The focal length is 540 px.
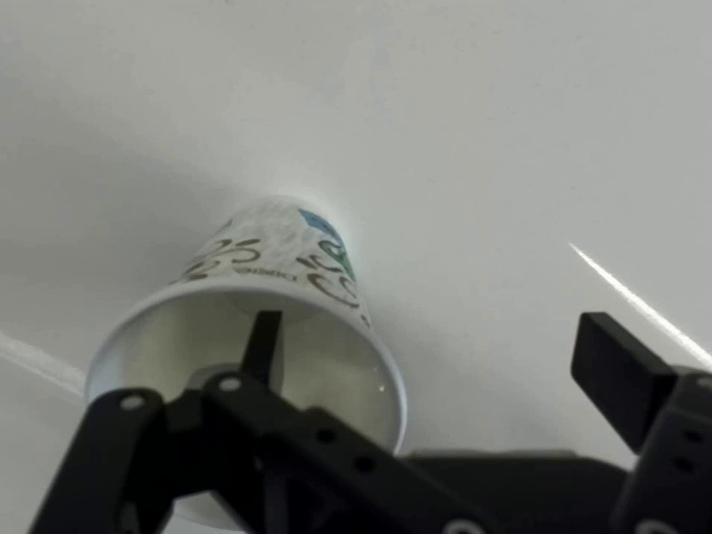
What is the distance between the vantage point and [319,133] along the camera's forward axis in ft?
0.748

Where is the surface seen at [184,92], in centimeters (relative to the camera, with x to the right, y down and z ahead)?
(-7.0, -7.1, 21.9)

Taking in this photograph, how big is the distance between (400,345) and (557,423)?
100mm

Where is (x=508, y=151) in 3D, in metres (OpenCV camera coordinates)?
(0.064, -0.049, 0.234)

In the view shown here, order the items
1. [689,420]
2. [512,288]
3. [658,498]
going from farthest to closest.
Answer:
[512,288] > [689,420] > [658,498]

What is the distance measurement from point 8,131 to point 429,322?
207 millimetres

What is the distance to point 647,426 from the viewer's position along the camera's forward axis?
131mm

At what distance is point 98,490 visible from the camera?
82 mm

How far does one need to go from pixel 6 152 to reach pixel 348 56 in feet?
0.500

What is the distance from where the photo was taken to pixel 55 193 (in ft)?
0.773

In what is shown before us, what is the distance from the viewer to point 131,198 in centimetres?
23.8

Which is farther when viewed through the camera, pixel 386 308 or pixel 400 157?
pixel 386 308

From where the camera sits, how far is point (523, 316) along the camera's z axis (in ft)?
0.885

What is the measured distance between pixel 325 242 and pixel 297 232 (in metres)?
0.012

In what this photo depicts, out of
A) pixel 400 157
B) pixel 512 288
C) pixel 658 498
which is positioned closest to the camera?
pixel 658 498

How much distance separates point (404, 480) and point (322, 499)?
0.045 feet

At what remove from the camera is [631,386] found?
0.135 m

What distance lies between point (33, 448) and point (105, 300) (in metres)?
0.114

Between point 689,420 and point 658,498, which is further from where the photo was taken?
point 689,420

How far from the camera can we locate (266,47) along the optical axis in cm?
21.3

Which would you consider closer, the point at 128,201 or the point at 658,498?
the point at 658,498

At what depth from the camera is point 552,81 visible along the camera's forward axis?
0.222 metres

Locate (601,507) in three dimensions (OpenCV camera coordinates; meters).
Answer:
(0.037, 0.037, 0.085)
